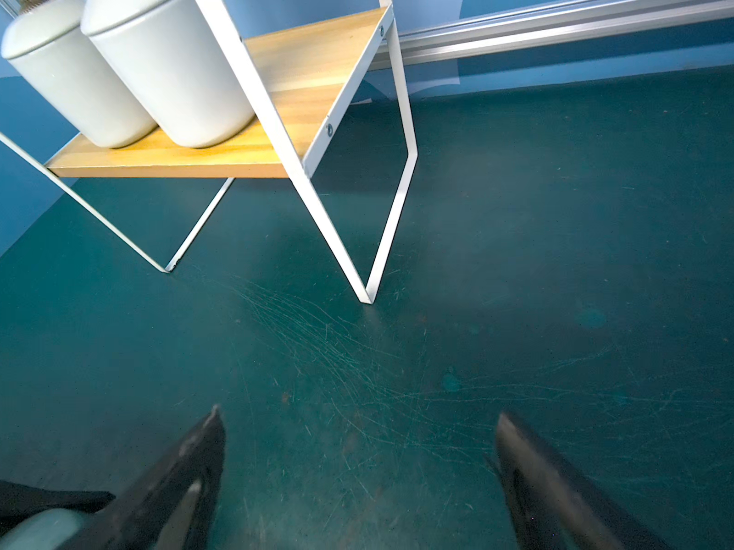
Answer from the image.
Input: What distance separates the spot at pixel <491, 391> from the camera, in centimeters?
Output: About 24.5 centimeters.
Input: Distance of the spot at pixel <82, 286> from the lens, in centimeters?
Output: About 43.4 centimeters.
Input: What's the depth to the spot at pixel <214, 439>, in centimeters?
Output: About 8.6 centimeters.
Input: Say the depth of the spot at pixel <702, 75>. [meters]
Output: About 0.361 meters.
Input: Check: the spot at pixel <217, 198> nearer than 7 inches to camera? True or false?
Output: False.
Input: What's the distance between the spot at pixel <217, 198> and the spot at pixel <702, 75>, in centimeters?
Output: About 63.6 centimeters.
